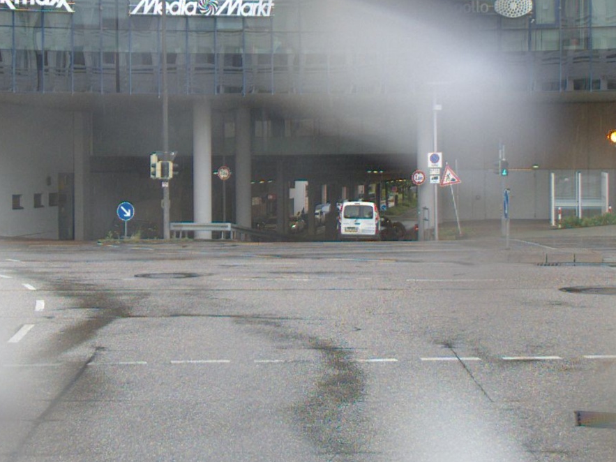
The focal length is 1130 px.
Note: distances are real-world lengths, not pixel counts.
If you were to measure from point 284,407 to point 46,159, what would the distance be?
162ft

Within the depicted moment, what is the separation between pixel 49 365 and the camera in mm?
9248

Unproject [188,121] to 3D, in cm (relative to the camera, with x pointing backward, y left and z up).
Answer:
(-5888, 630, 546)

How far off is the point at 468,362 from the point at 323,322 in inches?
125

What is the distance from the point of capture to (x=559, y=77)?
157 ft

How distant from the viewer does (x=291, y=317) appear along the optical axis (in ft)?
41.7

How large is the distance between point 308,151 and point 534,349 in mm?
47741

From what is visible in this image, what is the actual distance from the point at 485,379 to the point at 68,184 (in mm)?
51274

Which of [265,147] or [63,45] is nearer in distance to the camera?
[63,45]

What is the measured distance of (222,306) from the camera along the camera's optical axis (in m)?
14.2

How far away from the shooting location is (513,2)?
156ft

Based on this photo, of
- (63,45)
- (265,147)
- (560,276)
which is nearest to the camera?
(560,276)

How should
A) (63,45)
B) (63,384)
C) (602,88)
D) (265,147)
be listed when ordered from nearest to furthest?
1. (63,384)
2. (63,45)
3. (602,88)
4. (265,147)

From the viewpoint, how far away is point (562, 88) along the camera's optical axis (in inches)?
1892

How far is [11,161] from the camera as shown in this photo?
5113cm

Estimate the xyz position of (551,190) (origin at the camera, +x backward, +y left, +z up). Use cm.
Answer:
(-5572, -1163, 188)

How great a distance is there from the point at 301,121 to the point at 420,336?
47.4 metres

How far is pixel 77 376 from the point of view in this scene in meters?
8.68

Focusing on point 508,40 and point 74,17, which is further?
point 508,40

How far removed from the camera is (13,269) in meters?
21.7

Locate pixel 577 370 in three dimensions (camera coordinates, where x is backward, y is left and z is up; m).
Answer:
(-9.24, -2.11, -1.04)

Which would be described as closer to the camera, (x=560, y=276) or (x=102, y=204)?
(x=560, y=276)

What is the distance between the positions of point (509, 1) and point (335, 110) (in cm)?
1238
